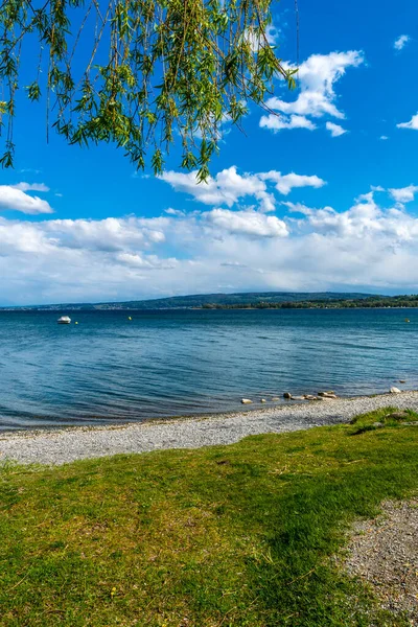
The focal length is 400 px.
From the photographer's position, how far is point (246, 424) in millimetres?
20797

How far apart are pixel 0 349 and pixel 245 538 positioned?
6657 centimetres

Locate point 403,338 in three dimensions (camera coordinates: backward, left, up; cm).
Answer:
(-7675, -3737, -471)

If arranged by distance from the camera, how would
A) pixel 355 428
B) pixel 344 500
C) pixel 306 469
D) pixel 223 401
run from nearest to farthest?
pixel 344 500, pixel 306 469, pixel 355 428, pixel 223 401

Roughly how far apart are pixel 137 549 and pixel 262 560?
189cm

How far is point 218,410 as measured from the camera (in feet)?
88.4

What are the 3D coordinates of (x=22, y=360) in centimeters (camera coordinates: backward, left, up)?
(-5125, 2388, -595)

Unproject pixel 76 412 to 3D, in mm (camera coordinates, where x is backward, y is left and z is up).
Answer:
(-26734, 8829, -6596)

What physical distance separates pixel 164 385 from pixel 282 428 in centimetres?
1684

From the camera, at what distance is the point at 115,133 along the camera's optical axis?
5.14m

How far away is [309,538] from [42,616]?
12.4ft

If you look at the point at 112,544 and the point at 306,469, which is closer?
the point at 112,544

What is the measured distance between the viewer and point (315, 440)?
12891mm

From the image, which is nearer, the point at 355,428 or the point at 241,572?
the point at 241,572

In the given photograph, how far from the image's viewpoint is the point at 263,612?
472 cm

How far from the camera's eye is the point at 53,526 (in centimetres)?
685

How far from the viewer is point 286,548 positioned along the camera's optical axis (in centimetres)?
591

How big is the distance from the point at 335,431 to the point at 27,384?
2897 centimetres

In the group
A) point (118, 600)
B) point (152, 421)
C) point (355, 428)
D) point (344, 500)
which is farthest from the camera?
point (152, 421)

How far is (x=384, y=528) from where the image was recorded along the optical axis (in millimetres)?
6418

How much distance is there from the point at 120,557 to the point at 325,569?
2893mm

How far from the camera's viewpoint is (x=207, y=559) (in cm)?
577

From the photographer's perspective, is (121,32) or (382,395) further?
(382,395)
